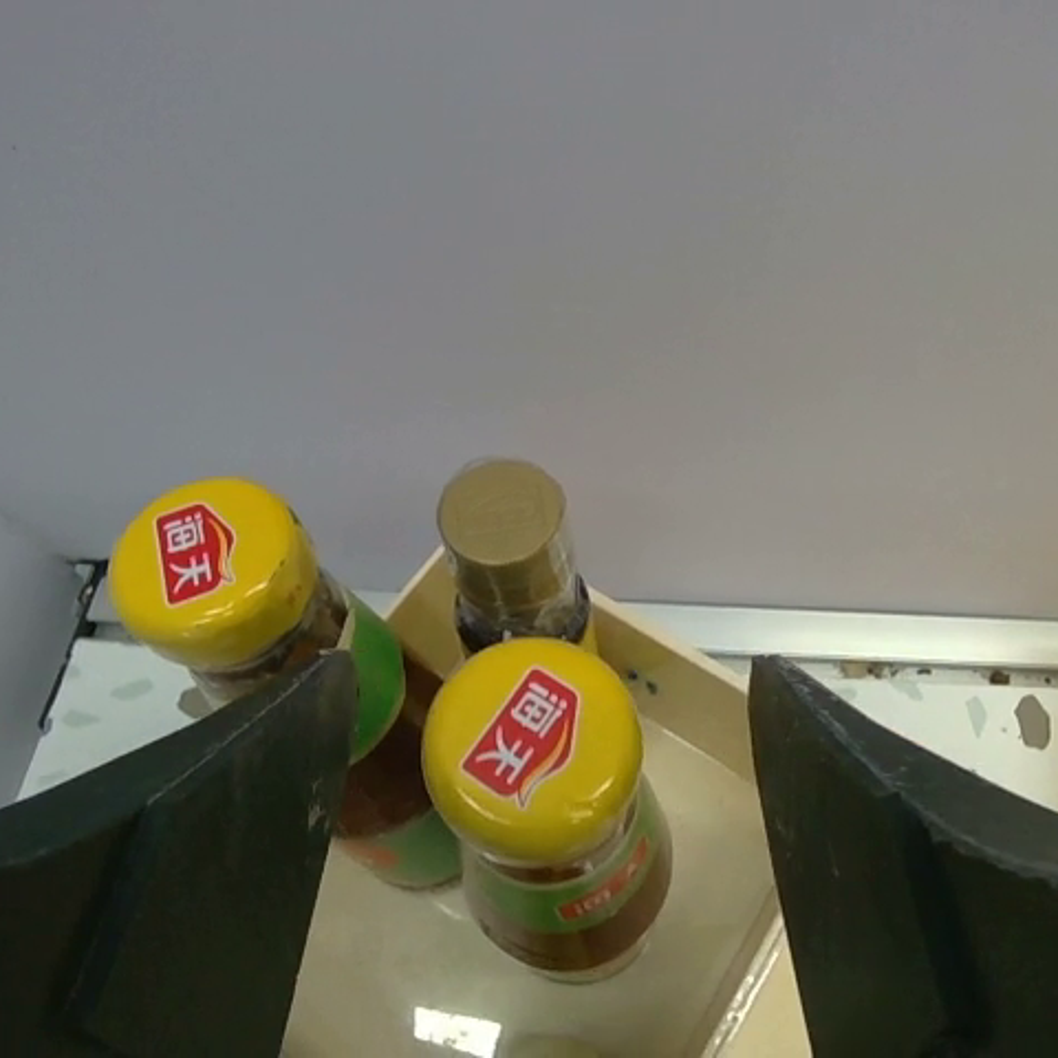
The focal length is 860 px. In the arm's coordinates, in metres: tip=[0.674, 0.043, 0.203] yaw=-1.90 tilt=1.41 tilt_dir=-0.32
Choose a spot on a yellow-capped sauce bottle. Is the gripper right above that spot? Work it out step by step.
Yellow-capped sauce bottle: pixel (219, 583)
Going straight down, the gripper lands at: (550, 677)
Gap right in the picture ≈ -0.053 m
Gap up in the picture ≈ 0.009 m
Picture right, in the arm's axes = (cos(yaw), sin(yaw)) = (cos(-1.90), sin(-1.90)) = (-0.323, -0.946)
Picture up, in the arm's axes = (-sin(yaw), cos(yaw)) = (0.946, -0.323)
Move = gap right × picture right + gap up × picture up = -0.053 × (-0.323, -0.946) + 0.009 × (0.946, -0.323) = (0.026, 0.047) m
Target = tip + move = (0.674, 0.043) + (0.026, 0.047) = (0.700, 0.090) m
Distance to move = √(0.026² + 0.047²) = 0.054 m
Lined up (within 0.02 m)? 0.054 ≥ 0.02, so no
